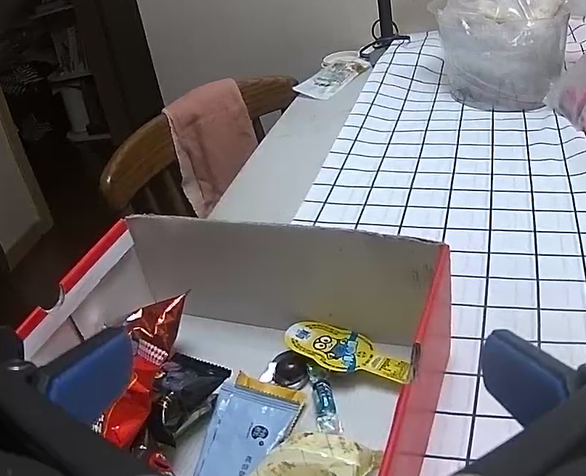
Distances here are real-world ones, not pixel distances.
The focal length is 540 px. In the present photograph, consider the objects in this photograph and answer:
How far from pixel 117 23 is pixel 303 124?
7.127ft

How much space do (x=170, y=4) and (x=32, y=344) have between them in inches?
41.51

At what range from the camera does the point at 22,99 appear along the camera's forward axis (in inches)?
119.11

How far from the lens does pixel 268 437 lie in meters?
0.337

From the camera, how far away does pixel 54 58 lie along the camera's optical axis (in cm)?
304.3

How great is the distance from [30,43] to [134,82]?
1.060 metres

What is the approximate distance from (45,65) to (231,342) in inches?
129.35

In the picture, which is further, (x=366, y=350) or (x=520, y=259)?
(x=520, y=259)

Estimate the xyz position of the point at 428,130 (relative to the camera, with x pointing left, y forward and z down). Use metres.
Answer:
(-0.187, 0.724, -0.148)

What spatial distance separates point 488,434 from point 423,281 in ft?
0.388

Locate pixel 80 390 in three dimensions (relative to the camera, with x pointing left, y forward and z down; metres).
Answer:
(0.044, 0.102, 0.032)

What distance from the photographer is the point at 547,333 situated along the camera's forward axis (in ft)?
1.301

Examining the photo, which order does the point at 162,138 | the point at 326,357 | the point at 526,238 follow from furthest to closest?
the point at 162,138, the point at 526,238, the point at 326,357

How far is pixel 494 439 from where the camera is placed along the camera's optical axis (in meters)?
0.333

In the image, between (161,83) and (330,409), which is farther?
(161,83)

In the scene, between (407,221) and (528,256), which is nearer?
(528,256)

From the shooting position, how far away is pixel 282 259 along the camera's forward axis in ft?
1.361

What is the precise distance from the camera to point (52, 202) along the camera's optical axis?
7.933 feet

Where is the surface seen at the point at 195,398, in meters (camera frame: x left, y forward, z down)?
(0.069, 0.366, 0.113)

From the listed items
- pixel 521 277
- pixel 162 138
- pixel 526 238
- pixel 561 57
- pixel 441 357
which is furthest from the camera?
pixel 162 138

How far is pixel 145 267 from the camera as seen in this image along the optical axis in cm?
47.9

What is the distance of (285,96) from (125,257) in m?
0.595

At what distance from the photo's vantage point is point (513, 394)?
4.38 inches
